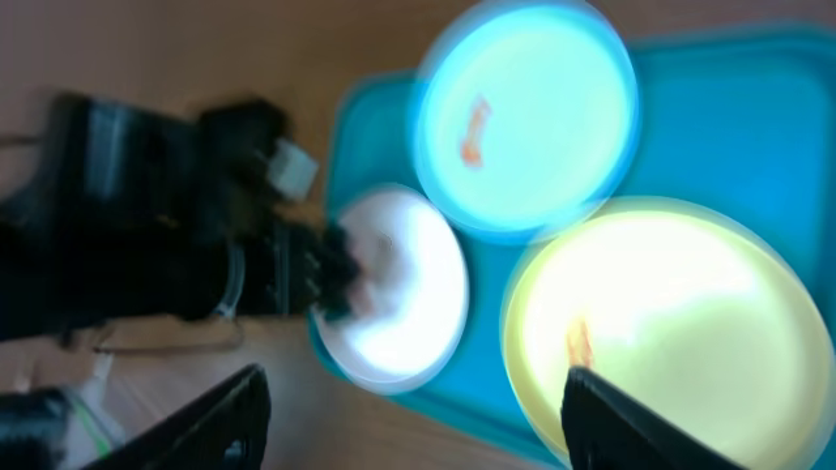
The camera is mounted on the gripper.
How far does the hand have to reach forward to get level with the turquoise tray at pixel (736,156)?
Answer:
19.5 cm ahead.
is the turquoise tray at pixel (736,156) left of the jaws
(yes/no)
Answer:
no
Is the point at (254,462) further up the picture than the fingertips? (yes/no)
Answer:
No.
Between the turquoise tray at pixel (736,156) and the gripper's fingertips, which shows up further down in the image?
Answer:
The gripper's fingertips are further down in the image.
